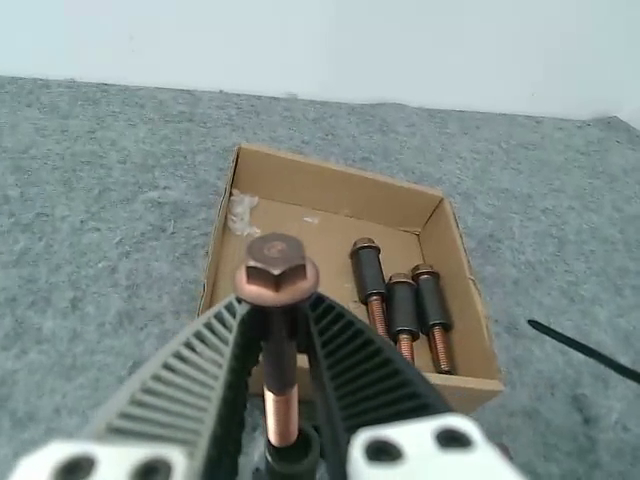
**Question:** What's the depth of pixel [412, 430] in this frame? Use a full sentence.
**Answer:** From the lens, pixel [412, 430] is about 7.3 cm away.

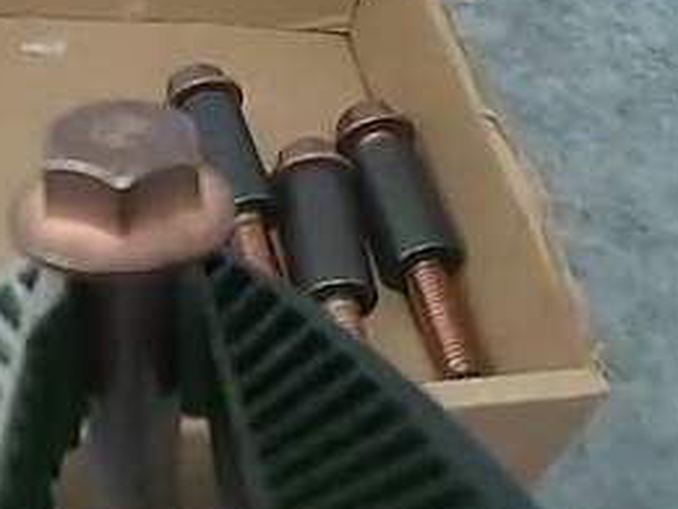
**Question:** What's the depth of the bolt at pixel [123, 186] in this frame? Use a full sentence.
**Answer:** From the lens, the bolt at pixel [123, 186] is about 10.1 cm away.

